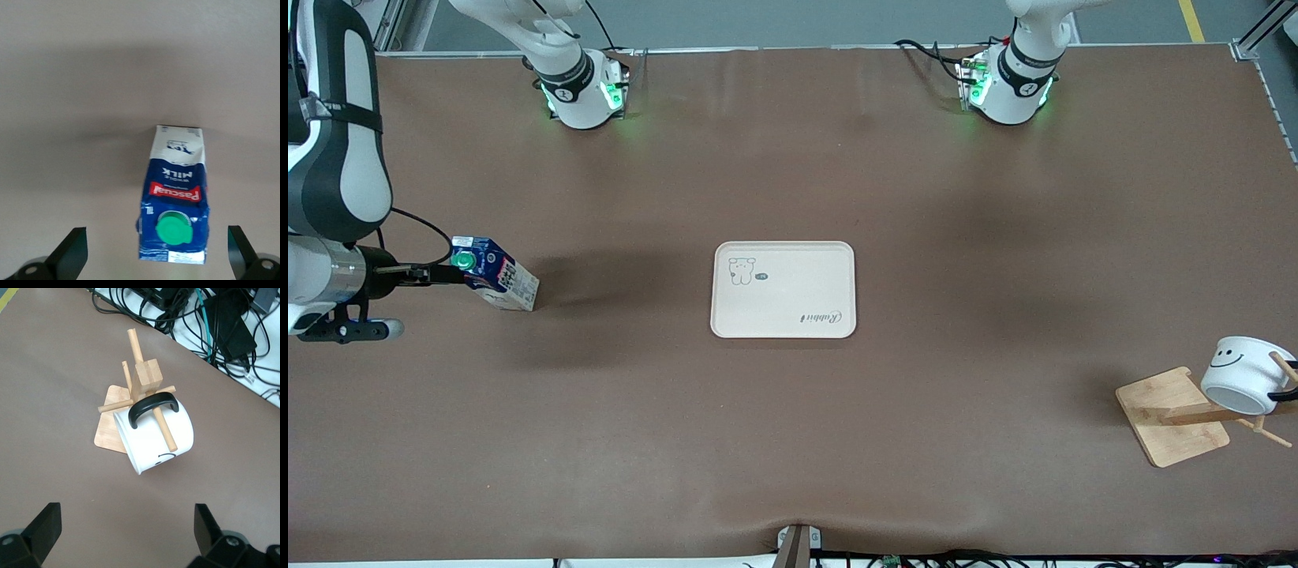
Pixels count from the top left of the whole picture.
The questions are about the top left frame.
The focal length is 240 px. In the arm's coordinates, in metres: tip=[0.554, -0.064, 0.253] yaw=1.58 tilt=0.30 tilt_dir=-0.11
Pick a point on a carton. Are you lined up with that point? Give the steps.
Carton: at (175, 198)
Spot straight below the gripper: (170, 116)
Error right in the image ~ 0.011 m
Error up in the image ~ -0.032 m
Image right, in the arm's axes = (cos(yaw), sin(yaw)) = (cos(1.58), sin(1.58)) = (-0.009, 1.000)
Image up, in the arm's axes = (-sin(yaw), cos(yaw)) = (-1.000, -0.009)
Move = error right * image right + error up * image up = 0.011 * (-0.009, 1.000) + (-0.032) * (-1.000, -0.009) = (0.032, 0.011) m
Goal = tip + move = (0.554, -0.064) + (0.032, 0.011) = (0.586, -0.053) m
Length of the move = sqrt(0.032**2 + 0.011**2) = 0.034 m
Lined up (within 0.02 m)? 0.034 >= 0.02, so no
